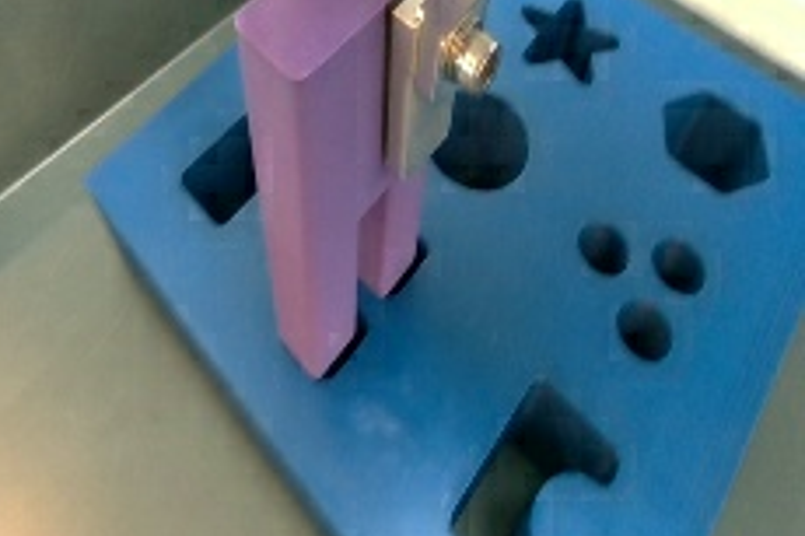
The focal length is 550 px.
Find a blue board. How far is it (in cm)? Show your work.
Location: (617, 313)
Edges: (286, 472), (794, 99)
Size in pixels = sqrt((794 - 286)^2 + (472 - 99)^2) = 630 px
Actual size ≈ 23.9 cm
Depth = focal length * actual size / size in pixels = 550 * 23.9 / 630 = 20.9 cm
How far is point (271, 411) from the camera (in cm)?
18.0
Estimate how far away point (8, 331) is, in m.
0.251
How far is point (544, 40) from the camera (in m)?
0.268
